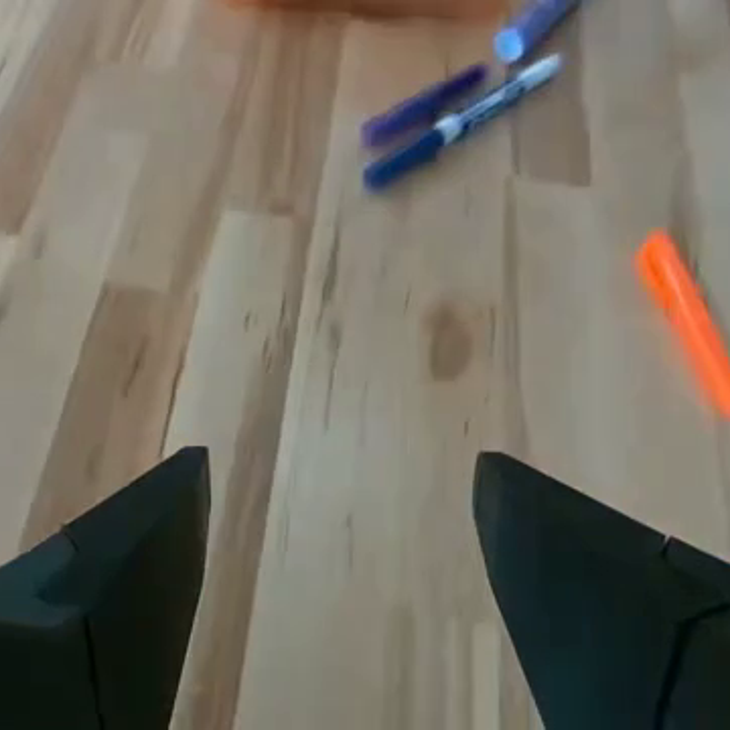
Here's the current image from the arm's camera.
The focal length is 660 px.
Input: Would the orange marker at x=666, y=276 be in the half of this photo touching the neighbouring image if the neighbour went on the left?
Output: No
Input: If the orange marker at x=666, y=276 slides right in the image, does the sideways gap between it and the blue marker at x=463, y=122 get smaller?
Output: No
